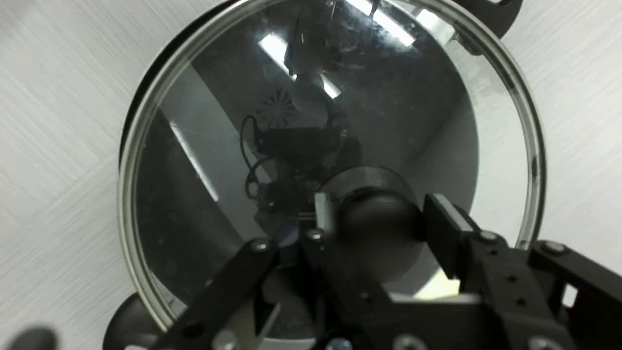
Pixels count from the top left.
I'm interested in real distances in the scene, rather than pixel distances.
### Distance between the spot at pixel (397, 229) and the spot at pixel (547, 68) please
about 314 millimetres

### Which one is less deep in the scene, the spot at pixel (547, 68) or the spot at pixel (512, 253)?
the spot at pixel (512, 253)

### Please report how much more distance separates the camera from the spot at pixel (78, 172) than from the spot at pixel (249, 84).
about 127 millimetres

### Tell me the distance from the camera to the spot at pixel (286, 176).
about 207 millimetres

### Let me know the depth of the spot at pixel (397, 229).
about 157 millimetres

